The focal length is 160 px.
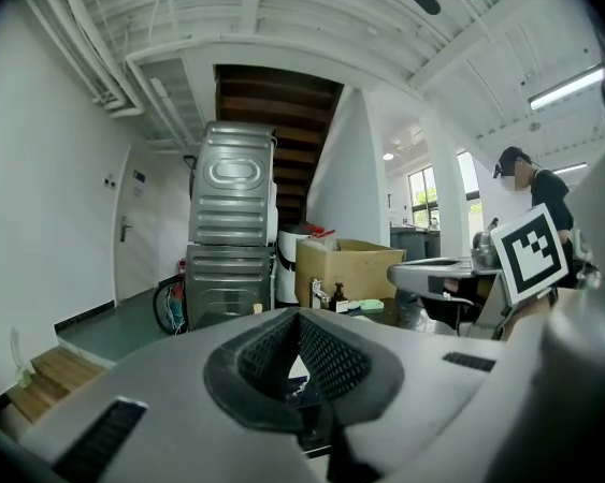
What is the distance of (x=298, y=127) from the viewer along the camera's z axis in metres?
1.637

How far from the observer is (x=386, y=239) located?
1149 mm

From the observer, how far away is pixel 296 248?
126.1 centimetres

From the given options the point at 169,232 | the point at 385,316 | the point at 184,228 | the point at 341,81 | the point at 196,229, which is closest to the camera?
the point at 385,316

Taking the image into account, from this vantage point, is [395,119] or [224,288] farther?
[395,119]

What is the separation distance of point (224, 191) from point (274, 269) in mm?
578

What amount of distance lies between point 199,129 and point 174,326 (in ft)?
8.671

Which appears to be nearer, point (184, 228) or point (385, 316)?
point (385, 316)

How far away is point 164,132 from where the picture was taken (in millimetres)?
1606

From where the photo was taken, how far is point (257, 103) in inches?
51.63

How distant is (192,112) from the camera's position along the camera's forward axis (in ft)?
4.949

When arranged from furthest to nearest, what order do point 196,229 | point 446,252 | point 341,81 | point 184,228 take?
point 184,228 > point 446,252 > point 341,81 > point 196,229

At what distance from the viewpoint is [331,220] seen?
76.00 inches

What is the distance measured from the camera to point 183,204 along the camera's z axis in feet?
9.871

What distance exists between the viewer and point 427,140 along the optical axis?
53.84 inches

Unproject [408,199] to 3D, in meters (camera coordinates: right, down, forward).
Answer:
(2.841, -1.093, 3.795)

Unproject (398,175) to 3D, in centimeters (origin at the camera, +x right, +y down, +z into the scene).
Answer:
(252.2, -170.0, 370.1)

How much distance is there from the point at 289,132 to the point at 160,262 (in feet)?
10.612

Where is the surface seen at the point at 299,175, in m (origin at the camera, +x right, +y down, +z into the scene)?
(-0.043, -0.925, 2.151)

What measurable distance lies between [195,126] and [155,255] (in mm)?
2301

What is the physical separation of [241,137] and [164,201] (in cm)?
268.5

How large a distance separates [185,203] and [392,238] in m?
3.890

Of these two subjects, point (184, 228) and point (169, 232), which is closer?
point (169, 232)
